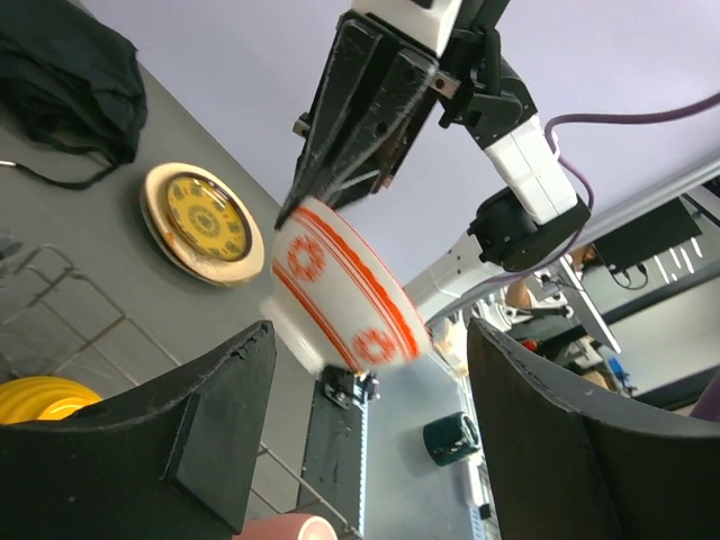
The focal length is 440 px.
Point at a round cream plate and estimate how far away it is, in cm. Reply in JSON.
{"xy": [204, 227], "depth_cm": 63.1}
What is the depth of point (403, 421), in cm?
86.3
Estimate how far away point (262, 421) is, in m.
0.13
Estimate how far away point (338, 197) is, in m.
0.28
